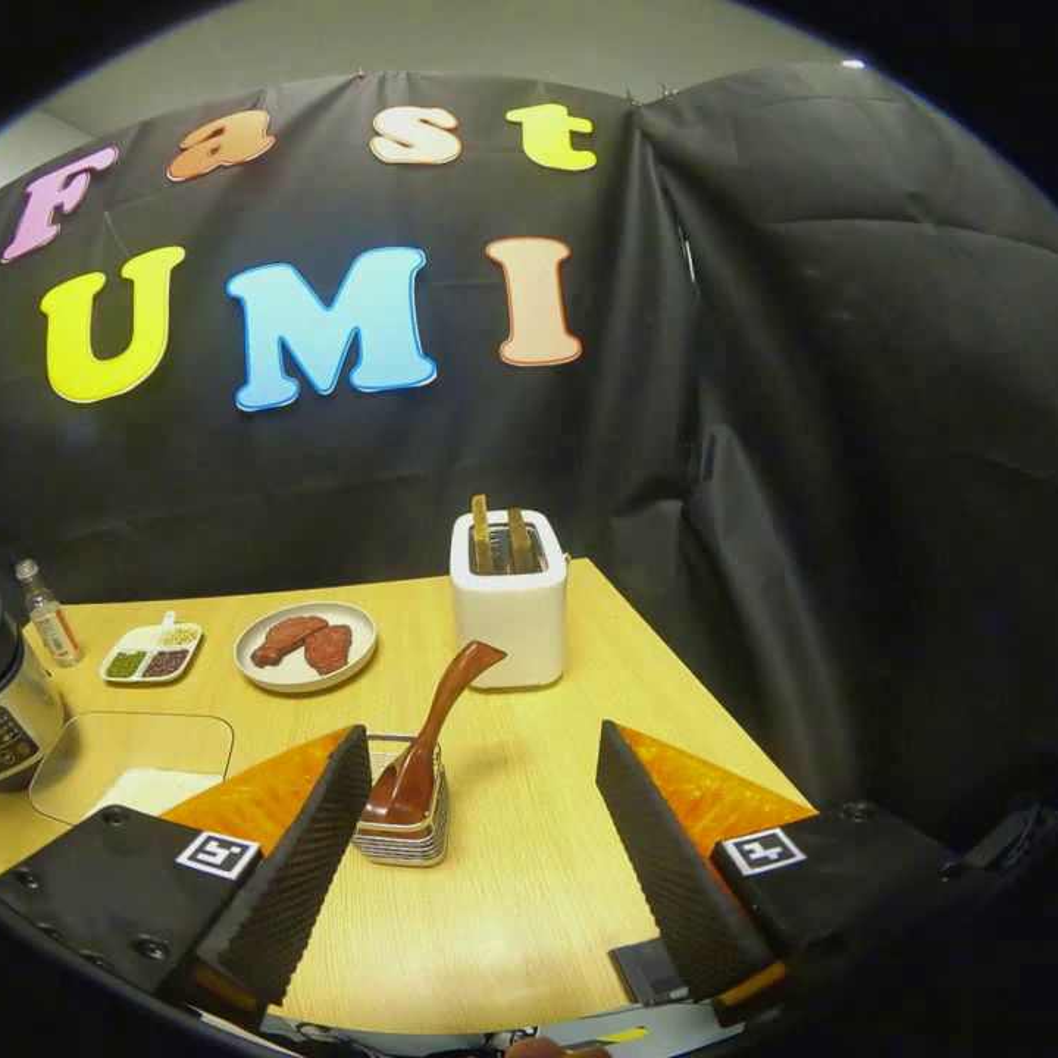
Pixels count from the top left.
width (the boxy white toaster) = 11.4 centimeters
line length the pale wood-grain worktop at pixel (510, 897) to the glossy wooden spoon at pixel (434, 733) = 16.7 centimeters
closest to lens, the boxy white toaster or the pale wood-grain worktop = the pale wood-grain worktop
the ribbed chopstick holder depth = 26.9 centimeters
